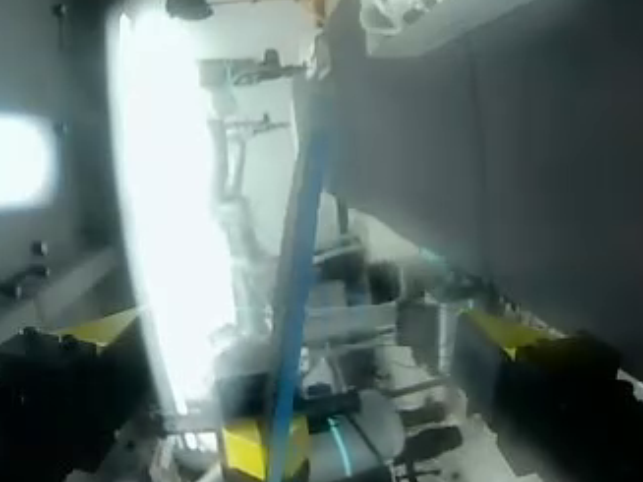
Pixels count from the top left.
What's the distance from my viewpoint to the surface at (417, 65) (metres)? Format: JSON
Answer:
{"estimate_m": 0.71}
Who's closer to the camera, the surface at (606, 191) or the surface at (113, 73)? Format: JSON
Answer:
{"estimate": "surface at (606, 191)"}
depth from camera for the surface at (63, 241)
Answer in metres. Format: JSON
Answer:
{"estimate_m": 3.73}
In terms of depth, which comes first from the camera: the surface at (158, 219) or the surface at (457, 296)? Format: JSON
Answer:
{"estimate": "surface at (457, 296)"}
